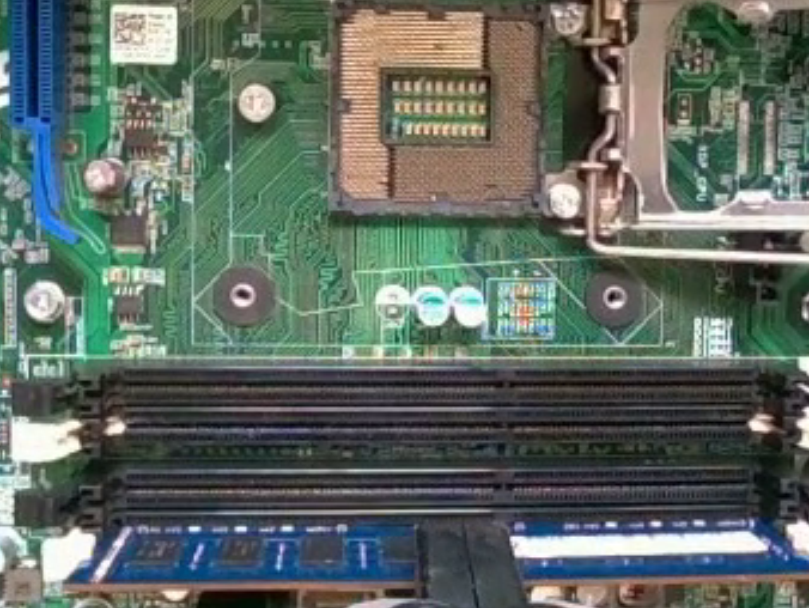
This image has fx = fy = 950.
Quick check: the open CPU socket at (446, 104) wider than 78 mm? No
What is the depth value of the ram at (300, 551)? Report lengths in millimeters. 176 mm
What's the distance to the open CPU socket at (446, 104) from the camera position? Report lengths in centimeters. 18.9 cm
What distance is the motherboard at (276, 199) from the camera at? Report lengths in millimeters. 189 mm
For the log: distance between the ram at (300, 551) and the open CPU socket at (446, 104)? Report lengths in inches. 3.6 in
